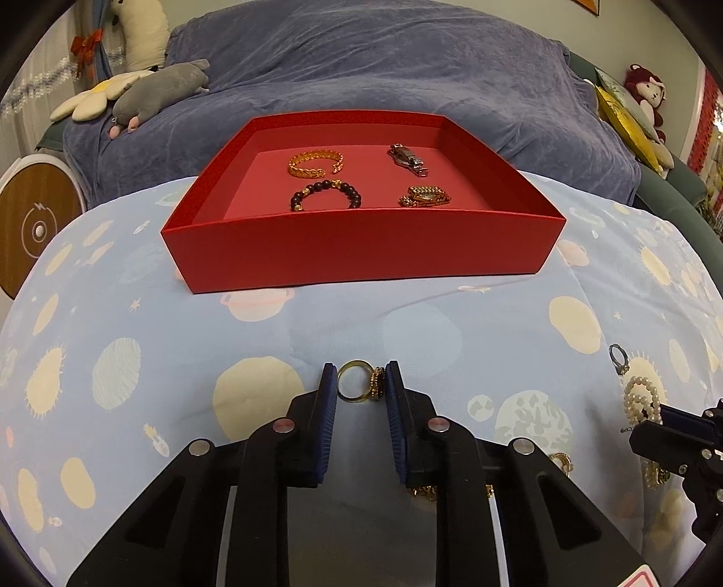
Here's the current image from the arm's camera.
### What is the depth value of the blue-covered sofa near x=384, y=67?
It's roughly 74.8 centimeters from the lens.

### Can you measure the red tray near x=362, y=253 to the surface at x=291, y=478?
They're about 11.3 centimeters apart.

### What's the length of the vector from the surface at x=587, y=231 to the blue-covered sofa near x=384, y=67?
Somewhere around 95.8 centimeters.

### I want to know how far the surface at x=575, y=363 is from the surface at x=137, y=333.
Roughly 27.3 centimeters.

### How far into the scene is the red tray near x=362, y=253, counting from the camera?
Estimated at 14.6 centimeters.

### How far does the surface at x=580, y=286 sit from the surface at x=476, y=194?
Best guess: 13.1 centimeters.

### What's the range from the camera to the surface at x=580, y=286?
That's 17.3 centimeters.

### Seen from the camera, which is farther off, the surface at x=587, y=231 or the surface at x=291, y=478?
The surface at x=587, y=231, it's more distant.

